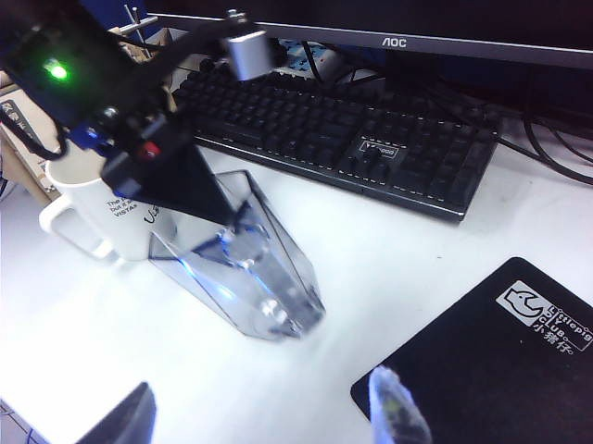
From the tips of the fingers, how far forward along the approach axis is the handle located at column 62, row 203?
10.4 inches in the pointing direction.

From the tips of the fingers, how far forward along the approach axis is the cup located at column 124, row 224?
11.0 inches in the pointing direction.

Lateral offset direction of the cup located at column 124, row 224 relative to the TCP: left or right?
I'm going with left.

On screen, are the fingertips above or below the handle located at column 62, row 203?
In the frame, the fingertips are below the handle located at column 62, row 203.

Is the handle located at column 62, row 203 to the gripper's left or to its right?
Left, I think.

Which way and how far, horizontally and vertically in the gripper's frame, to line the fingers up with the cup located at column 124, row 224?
In the tool frame, pointing the fingers straight at the cup located at column 124, row 224 calls for a shift of 6.6 inches to the left and 5.3 inches down.

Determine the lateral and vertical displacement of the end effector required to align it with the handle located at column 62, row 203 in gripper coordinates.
Move the gripper 8.3 inches to the left and 4.1 inches down.

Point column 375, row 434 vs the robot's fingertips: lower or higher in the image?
Point column 375, row 434 is lower in the image.

